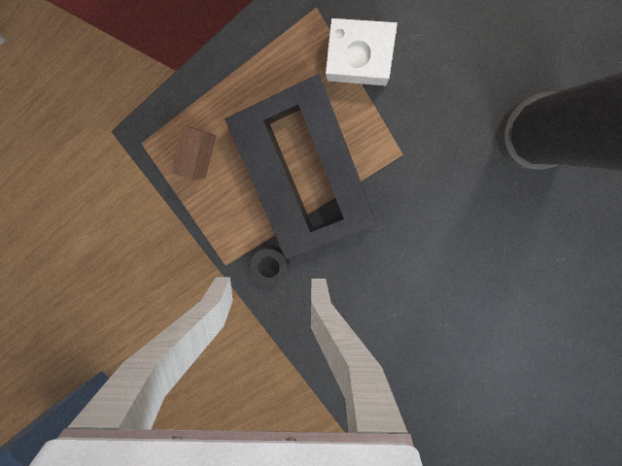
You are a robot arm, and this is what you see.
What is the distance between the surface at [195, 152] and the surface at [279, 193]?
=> 11.9 cm.
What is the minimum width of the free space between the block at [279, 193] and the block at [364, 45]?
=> 0.7 cm.
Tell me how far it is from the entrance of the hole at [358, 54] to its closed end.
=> 0.7 cm.
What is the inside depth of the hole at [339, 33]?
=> 0.4 cm.
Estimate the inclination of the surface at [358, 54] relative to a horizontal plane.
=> 0°.
